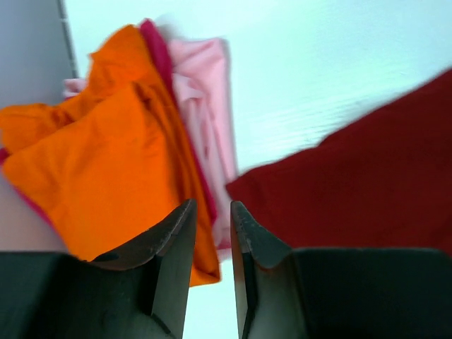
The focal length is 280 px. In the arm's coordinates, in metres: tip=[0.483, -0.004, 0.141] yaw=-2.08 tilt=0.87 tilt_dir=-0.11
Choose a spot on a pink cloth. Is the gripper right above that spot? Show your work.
Pink cloth: at (200, 78)
Going straight down, the gripper lands at: (269, 180)
Error right in the picture: about -0.066 m
Error up in the picture: about 0.096 m
Picture right, in the arm's axes = (cos(yaw), sin(yaw)) = (cos(-2.08), sin(-2.08)) = (-0.487, -0.873)
Picture up, in the arm's axes = (-sin(yaw), cos(yaw)) = (0.873, -0.487)
Move = error right * picture right + error up * picture up = -0.066 * (-0.487, -0.873) + 0.096 * (0.873, -0.487) = (0.116, 0.011) m
Target = tip + move = (0.483, -0.004) + (0.116, 0.011) = (0.599, 0.007) m
Length of the move = sqrt(0.116^2 + 0.011^2) = 0.117 m
Lined up (within 0.02 m)? 0.117 >= 0.02, so no
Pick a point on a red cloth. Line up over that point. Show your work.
Red cloth: at (372, 187)
Going straight down, the gripper lands at: (269, 180)
Error right in the picture: about 0.085 m
Error up in the picture: about 0.000 m
Picture right, in the arm's axes = (cos(yaw), sin(yaw)) = (cos(-2.08), sin(-2.08)) = (-0.487, -0.873)
Picture up, in the arm's axes = (-sin(yaw), cos(yaw)) = (0.873, -0.487)
Move = error right * picture right + error up * picture up = 0.085 * (-0.487, -0.873) + 0.000 * (0.873, -0.487) = (-0.041, -0.074) m
Target = tip + move = (0.483, -0.004) + (-0.041, -0.074) = (0.442, -0.078) m
Length of the move = sqrt((-0.041)^2 + (-0.074)^2) = 0.085 m
Lined up to begin with (within 0.02 m)? 0.085 >= 0.02, so no
